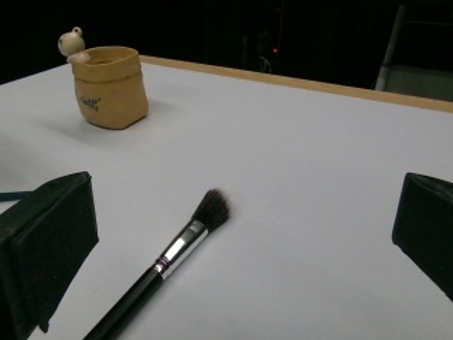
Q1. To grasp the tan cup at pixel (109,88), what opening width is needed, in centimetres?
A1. Approximately 7.7 centimetres

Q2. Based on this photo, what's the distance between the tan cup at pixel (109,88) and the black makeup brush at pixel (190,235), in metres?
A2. Approximately 0.208 metres

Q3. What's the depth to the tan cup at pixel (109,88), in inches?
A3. Approximately 13.0 inches

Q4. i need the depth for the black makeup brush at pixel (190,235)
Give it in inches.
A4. Approximately 7.9 inches

